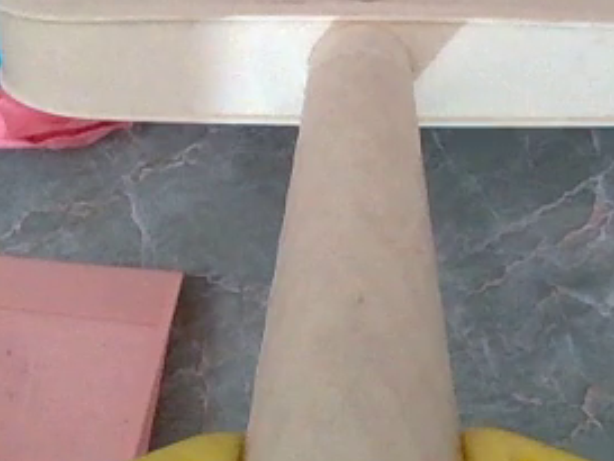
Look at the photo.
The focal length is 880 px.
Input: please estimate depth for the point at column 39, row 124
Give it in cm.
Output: 26.5 cm.
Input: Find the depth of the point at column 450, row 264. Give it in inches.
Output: 9.7 in.
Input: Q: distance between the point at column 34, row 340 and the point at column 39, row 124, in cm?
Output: 6.6 cm.
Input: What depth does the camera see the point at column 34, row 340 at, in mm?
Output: 276 mm.
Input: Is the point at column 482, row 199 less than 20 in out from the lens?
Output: Yes.
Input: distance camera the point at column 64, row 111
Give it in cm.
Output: 18.1 cm.
